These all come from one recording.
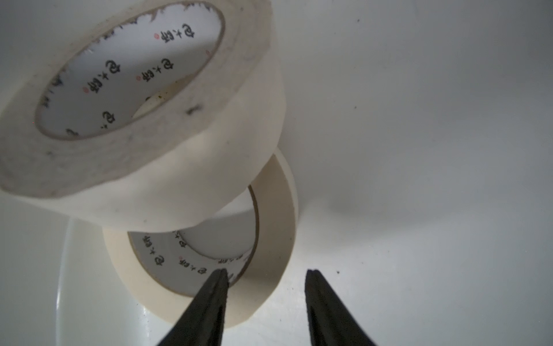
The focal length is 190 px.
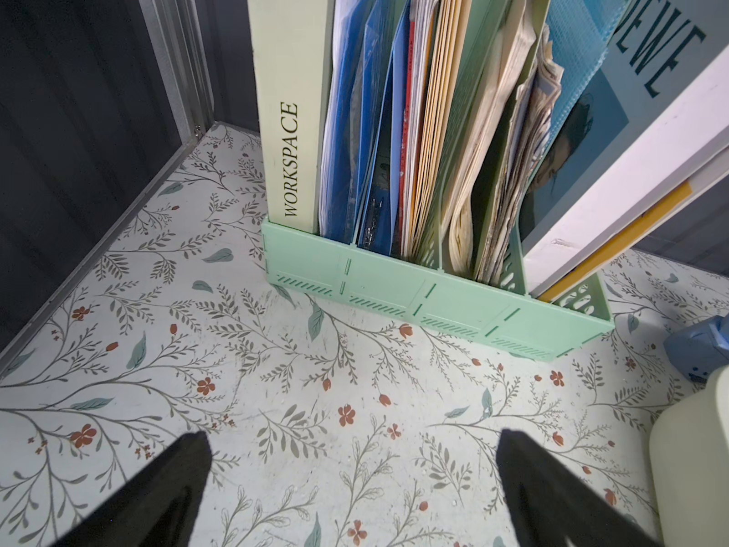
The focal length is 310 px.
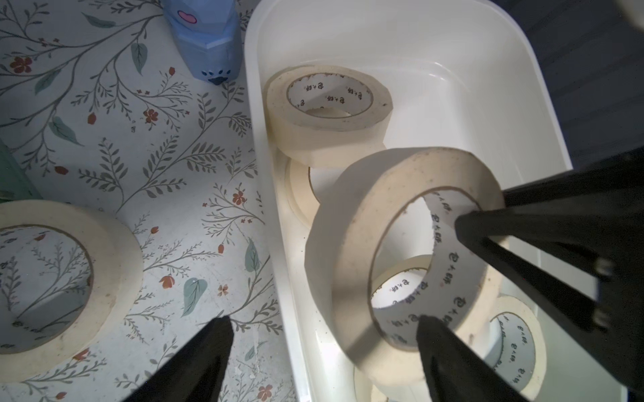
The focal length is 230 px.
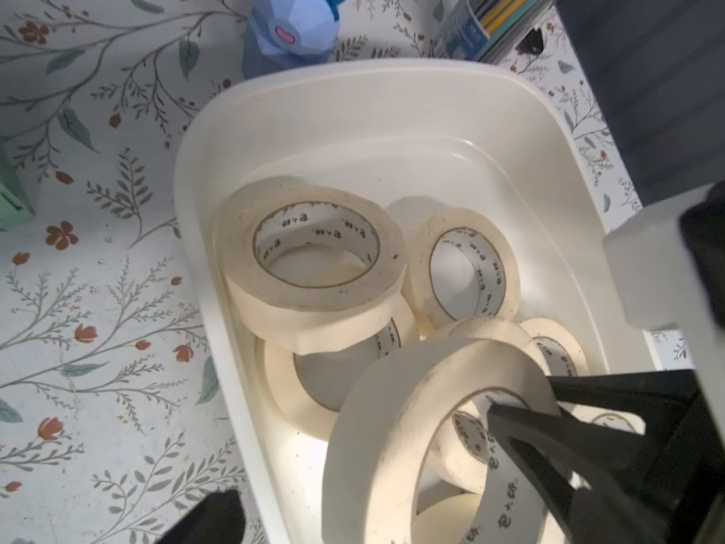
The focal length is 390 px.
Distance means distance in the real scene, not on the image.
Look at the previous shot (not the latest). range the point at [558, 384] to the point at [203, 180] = 0.48 m
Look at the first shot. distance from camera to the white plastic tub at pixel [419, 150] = 0.12 m
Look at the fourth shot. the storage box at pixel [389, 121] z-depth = 0.34 m
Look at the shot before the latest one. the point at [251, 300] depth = 0.23 m
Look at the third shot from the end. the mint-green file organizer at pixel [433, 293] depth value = 0.29 m
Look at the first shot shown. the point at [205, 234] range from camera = 0.14 m
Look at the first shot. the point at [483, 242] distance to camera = 0.11 m
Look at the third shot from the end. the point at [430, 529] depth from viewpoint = 0.25 m
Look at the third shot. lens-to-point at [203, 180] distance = 0.23 m
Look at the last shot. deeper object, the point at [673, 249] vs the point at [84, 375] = The point at [84, 375]
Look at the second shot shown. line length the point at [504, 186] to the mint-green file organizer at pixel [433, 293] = 0.10 m
